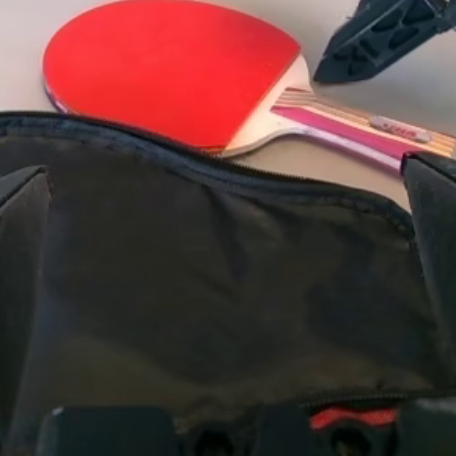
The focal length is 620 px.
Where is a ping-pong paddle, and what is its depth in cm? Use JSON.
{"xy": [202, 74], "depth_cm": 39.2}
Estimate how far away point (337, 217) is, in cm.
31.1
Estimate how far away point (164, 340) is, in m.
0.257
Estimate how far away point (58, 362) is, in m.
0.245
